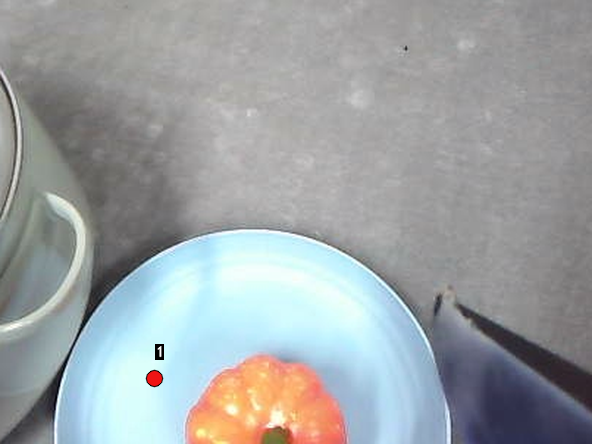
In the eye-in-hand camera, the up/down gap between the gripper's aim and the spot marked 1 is 6.4 inches down.
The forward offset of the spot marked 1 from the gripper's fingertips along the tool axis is 7.5 inches.
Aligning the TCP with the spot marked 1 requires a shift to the left.
